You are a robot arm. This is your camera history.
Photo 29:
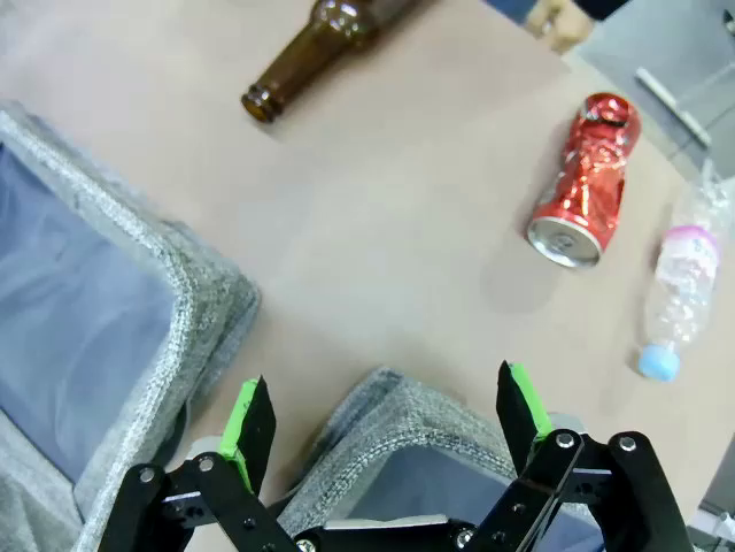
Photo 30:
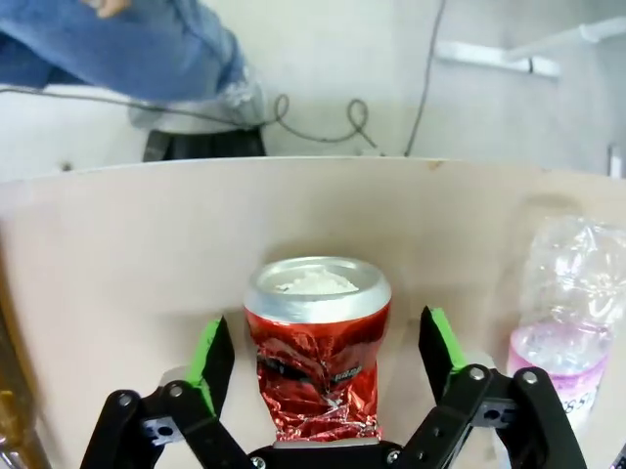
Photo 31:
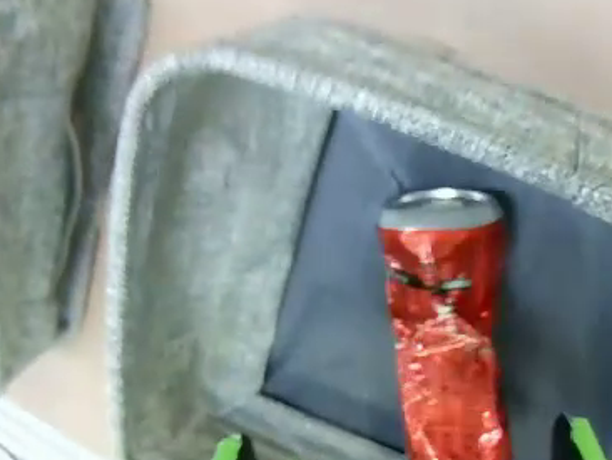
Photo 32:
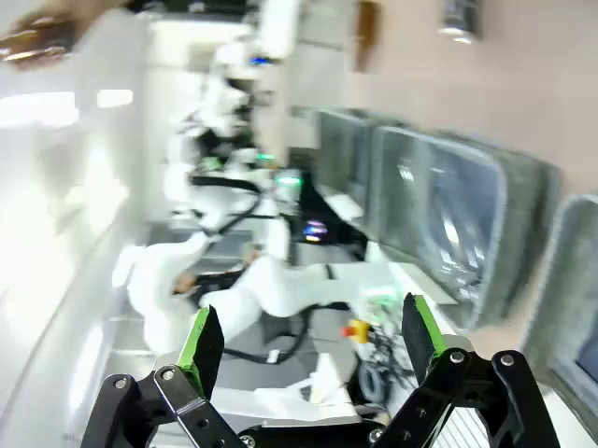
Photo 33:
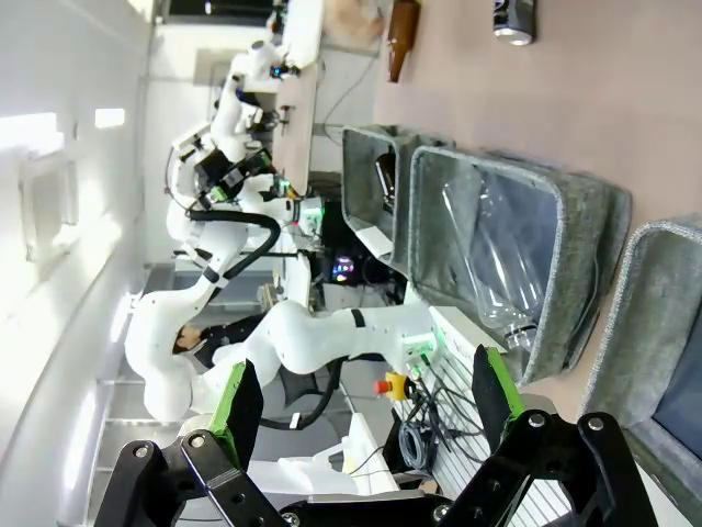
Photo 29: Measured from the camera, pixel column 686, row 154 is 124.3 cm away.
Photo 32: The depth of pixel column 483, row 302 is 34.7 cm.
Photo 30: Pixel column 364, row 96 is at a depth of 92.0 cm.
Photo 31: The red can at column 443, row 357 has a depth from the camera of 23.6 cm.
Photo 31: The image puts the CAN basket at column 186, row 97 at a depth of 20.0 cm.
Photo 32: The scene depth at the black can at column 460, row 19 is 39.7 cm.
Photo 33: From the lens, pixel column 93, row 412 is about 278.4 cm away.
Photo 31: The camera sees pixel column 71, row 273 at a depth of 33.2 cm.
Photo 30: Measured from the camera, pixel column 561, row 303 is 12.6 cm away.
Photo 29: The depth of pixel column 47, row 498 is 19.6 cm.
